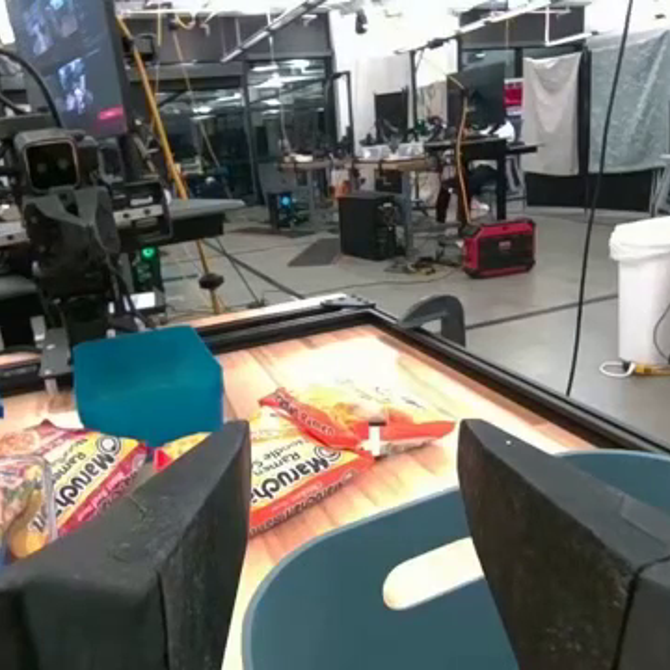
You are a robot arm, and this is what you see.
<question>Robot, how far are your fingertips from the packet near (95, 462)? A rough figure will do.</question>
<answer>15 inches.</answer>
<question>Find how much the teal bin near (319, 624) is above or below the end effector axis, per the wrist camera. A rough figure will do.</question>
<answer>4 inches down.</answer>
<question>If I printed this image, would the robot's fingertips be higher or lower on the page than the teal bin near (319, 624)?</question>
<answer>Higher.</answer>
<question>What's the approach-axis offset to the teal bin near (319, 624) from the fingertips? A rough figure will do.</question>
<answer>3 inches.</answer>
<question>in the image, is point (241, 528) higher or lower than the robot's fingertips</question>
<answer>Lower.</answer>
